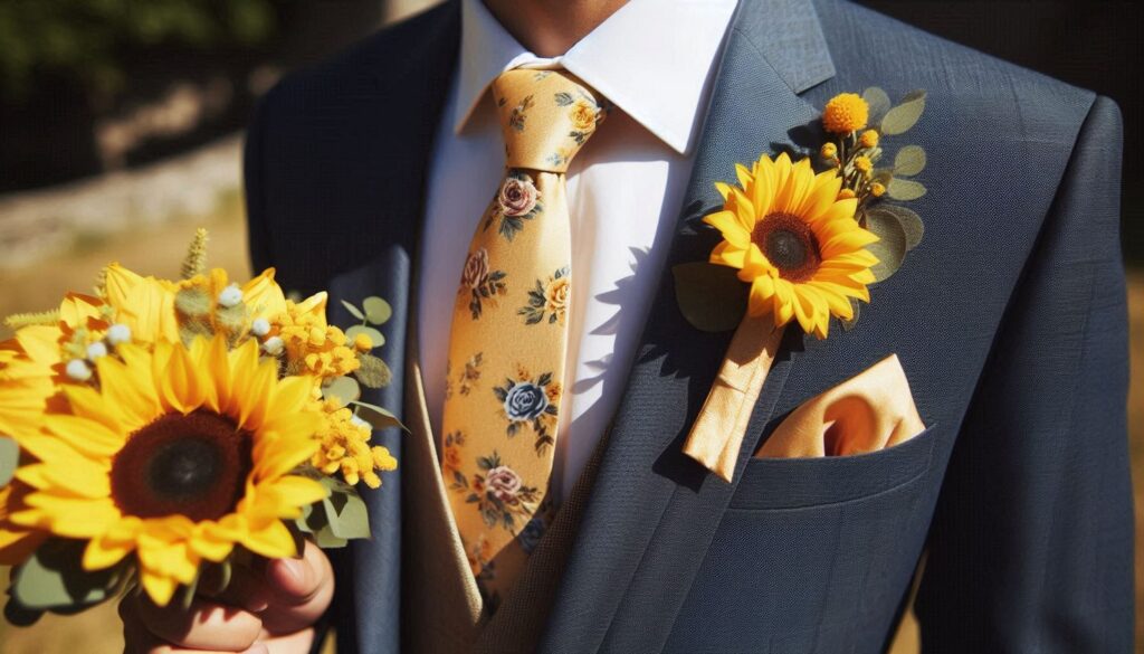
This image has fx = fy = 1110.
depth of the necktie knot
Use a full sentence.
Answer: From the viewpoint of this photo, the necktie knot is 61.4 cm away.
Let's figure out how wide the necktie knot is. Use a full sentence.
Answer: The necktie knot has a width of 5.7 cm.
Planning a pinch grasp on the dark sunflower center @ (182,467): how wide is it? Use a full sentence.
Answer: Side to side, the width of the dark sunflower center @ (182,467) is about 6.2 cm.
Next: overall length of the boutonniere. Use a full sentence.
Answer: Taking its longest dimension, the boutonniere measures about 22.0 cm.
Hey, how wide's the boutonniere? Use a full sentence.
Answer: A grasp on the boutonniere requires a jaw opening of about 9.7 cm.
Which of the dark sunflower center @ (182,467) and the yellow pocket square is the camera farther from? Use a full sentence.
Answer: From the camera's viewpoint, the farther of the dark sunflower center @ (182,467) and the yellow pocket square is the yellow pocket square.
